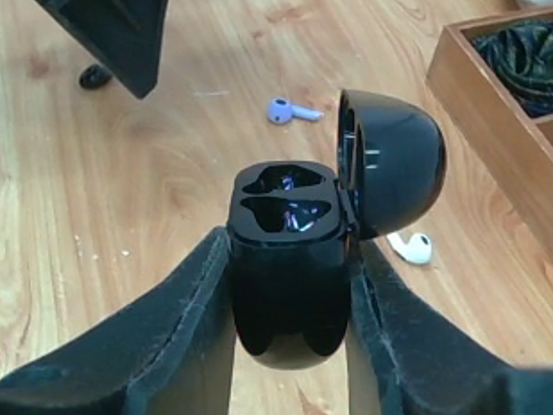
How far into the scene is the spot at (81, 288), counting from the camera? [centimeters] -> 34.4 cm
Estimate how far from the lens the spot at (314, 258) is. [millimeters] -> 110 mm
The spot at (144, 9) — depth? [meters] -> 0.318 m
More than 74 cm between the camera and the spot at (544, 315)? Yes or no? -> no
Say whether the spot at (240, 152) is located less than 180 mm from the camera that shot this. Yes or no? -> no
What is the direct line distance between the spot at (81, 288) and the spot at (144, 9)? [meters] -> 0.136 m
